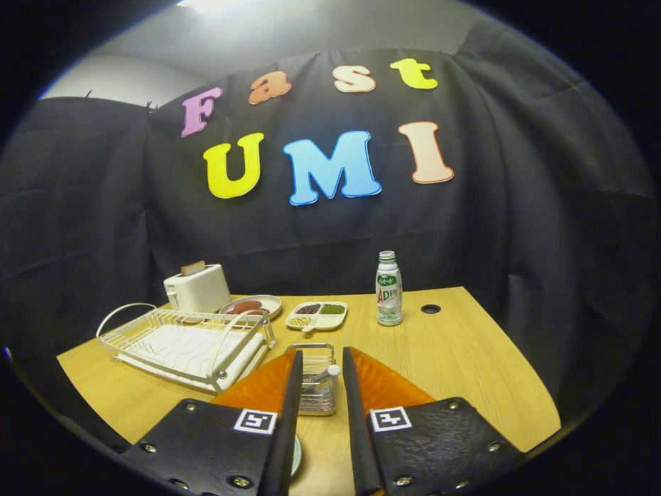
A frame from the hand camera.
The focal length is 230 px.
### Between point x=177, y=348 and point x=376, y=238, what's closest to the camera?
point x=177, y=348

### Estimate depth: point x=474, y=341. Answer in m.
0.350

### What depth does the camera see point x=400, y=285 at? Answer in m.
0.473

